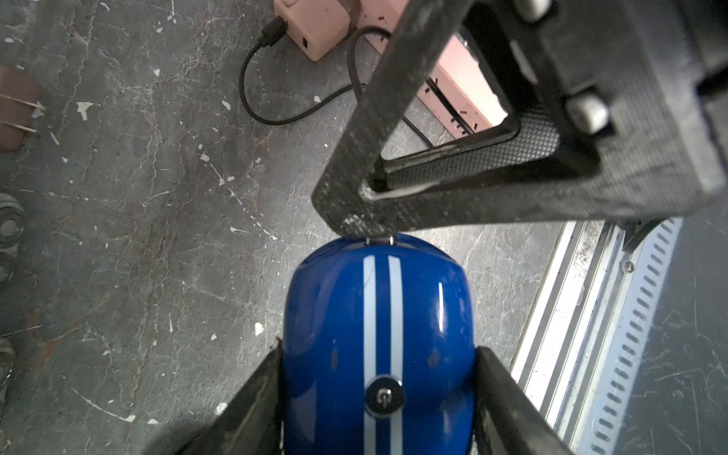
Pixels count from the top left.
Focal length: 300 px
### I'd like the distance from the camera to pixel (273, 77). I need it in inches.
Around 8.2 inches

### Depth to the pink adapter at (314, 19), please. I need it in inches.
Around 7.4 inches

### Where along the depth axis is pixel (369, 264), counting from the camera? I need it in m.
Around 0.074 meters

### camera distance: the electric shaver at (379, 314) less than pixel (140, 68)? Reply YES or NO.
YES

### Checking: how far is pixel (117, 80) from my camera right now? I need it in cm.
Around 19.1 centimeters

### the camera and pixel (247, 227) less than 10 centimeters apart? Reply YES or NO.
NO

